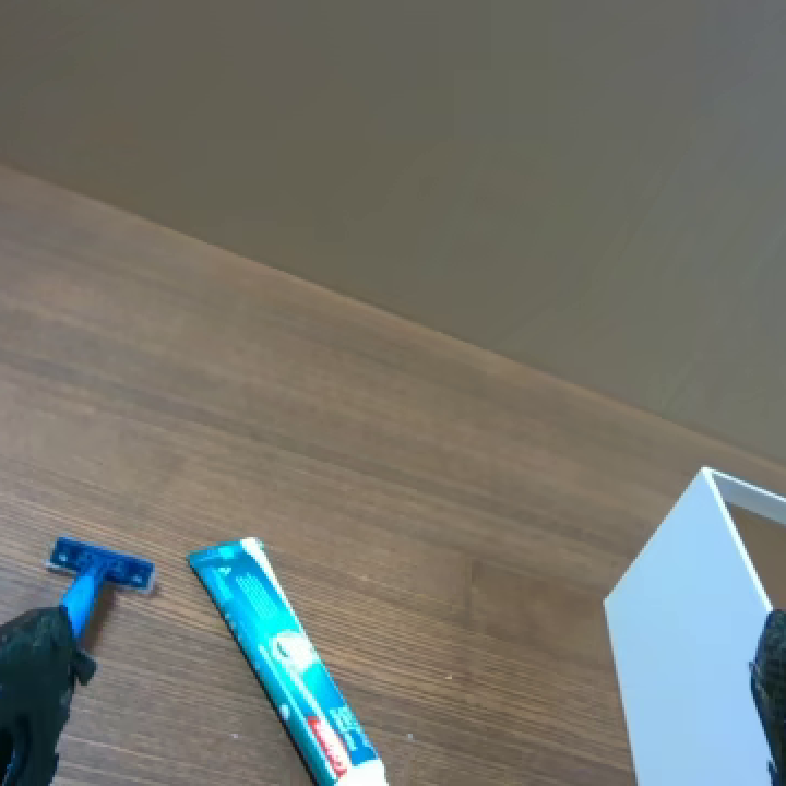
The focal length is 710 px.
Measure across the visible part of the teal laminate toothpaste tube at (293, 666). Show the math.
True size ≈ 2.2 cm
Endpoints: (262, 684), (315, 654)
Apparent size = √((315 - 262)² + (684 - 654)²) = 61 px
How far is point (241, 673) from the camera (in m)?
0.278
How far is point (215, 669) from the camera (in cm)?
27.6
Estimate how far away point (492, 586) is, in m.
0.378
